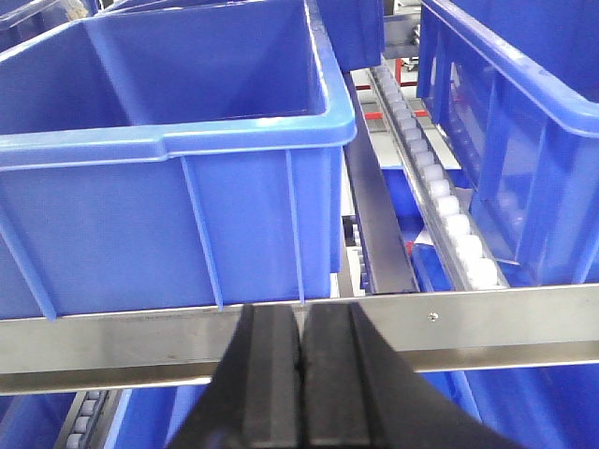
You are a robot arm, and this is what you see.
Q: Tell me how far into the scene the rail near x=487, y=323 sits, measured from the camera.
A: Approx. 15.1 inches
Q: Camera distance of the point at x=500, y=354?
A: Approx. 16.2 inches
Q: The point at x=543, y=408 closer than 10 inches to the lens? (Y/N)
A: N
Q: The point at x=75, y=314 vs the point at x=303, y=427: is the first one nearer the camera? (Y/N)
A: N
Q: If I'm looking through this camera, how far away is the point at x=152, y=244?
A: Approx. 13.2 inches
Q: At what distance from the camera does the point at x=267, y=285 appear?
A: Approx. 14.4 inches
Q: In this picture, how far from the camera is the point at x=518, y=172?
A: Approx. 15.6 inches
